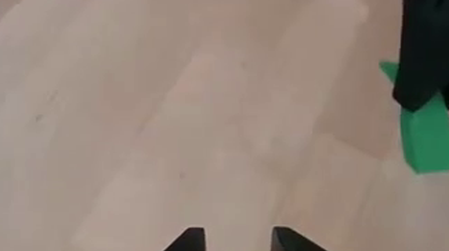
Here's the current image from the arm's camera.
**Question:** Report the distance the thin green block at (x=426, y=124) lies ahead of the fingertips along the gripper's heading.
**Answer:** 7.2 cm

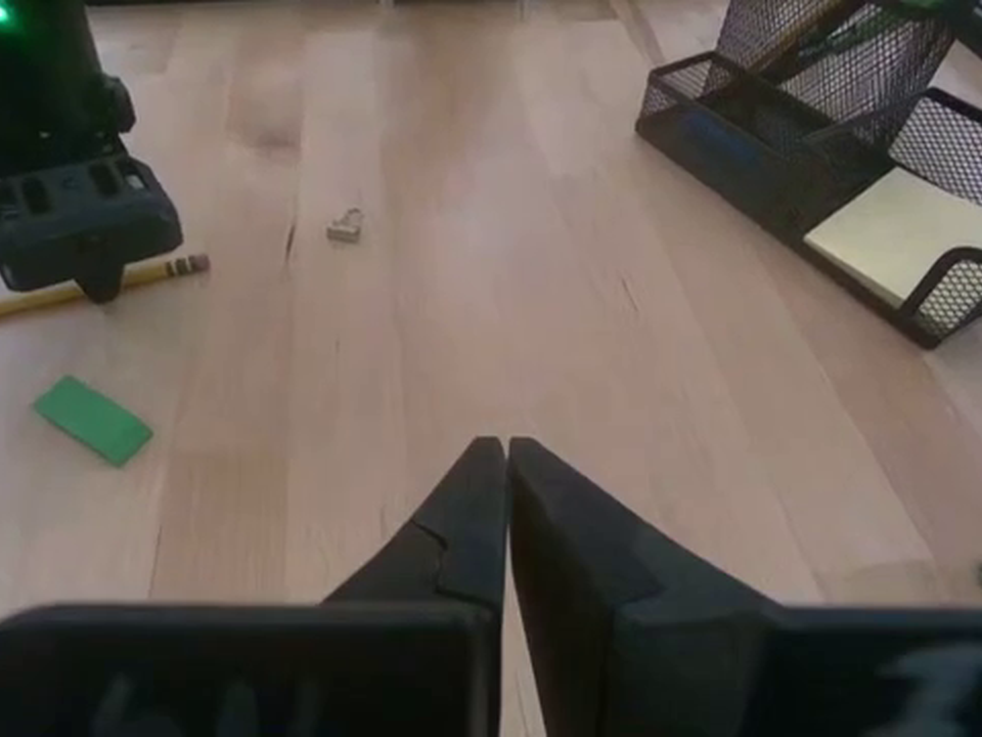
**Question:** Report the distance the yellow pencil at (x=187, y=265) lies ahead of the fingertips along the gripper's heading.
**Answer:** 23.0 cm

